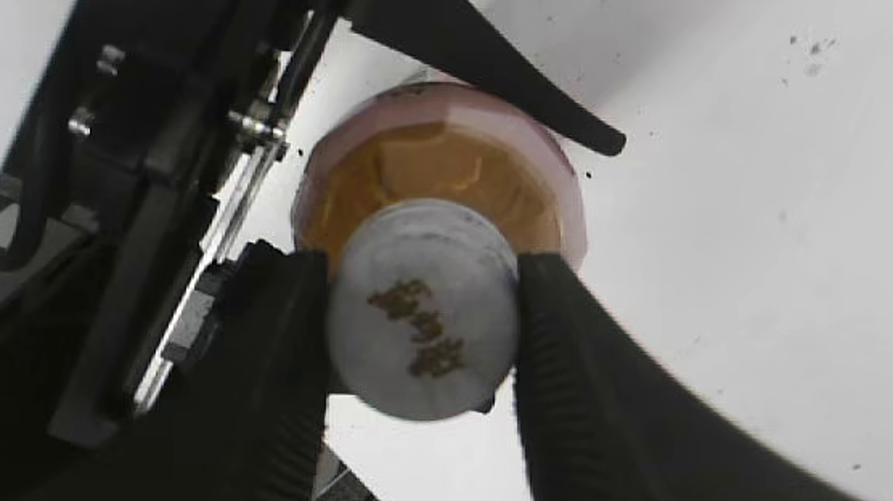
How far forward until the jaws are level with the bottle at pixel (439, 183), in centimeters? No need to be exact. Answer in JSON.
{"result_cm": 3}

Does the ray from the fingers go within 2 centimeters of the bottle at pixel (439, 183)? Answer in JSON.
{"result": true}

